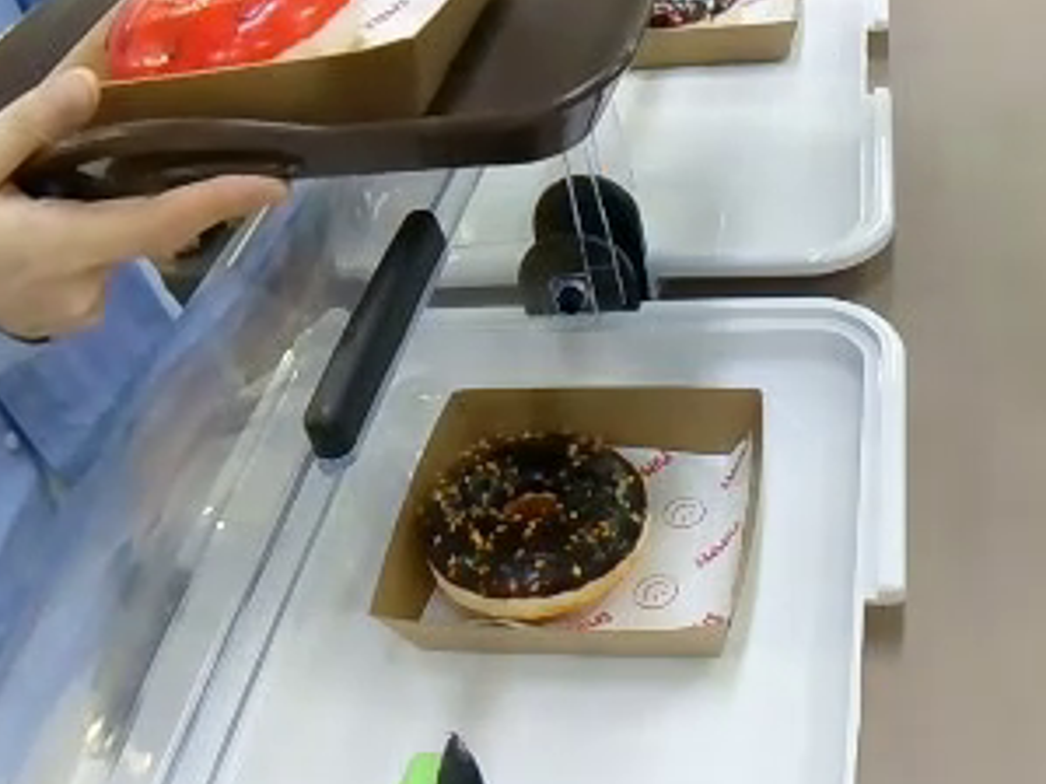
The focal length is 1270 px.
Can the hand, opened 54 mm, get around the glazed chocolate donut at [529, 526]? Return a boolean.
False
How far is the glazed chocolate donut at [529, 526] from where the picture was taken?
498 mm
